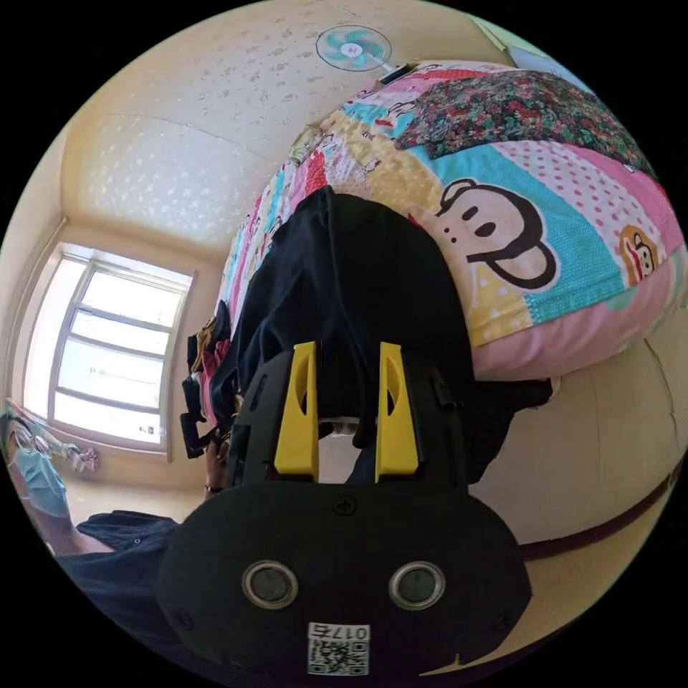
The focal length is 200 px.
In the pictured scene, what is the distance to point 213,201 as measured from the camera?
1280 mm

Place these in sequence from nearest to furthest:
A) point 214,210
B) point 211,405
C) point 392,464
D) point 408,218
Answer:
point 392,464
point 408,218
point 211,405
point 214,210

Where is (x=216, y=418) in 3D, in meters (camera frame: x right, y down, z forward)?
(-0.464, 0.240, 0.617)

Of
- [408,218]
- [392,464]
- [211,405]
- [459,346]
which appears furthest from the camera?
[211,405]

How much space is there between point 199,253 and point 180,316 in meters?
0.792

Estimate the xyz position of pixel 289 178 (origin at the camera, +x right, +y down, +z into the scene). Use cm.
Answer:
(-30.7, -96.6, 85.8)

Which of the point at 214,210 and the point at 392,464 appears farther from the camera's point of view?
the point at 214,210

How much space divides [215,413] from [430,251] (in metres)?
0.765

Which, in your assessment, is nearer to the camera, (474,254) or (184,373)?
(474,254)

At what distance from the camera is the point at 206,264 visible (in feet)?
6.117

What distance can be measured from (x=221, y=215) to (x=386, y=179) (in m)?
1.951

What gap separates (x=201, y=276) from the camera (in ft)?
5.935

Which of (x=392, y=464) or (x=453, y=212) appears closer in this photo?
(x=392, y=464)

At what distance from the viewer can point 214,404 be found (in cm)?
59.6

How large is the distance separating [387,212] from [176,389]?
207.4cm

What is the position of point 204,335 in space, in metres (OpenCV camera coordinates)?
(-0.727, -0.081, 0.896)

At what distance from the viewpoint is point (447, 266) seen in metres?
0.193

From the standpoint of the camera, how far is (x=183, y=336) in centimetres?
158.6

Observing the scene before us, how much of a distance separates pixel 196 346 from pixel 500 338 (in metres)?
1.193

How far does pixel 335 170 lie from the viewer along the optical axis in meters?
0.462

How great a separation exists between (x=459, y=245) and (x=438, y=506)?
242mm

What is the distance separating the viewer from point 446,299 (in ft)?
0.595

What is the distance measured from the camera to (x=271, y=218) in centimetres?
83.3
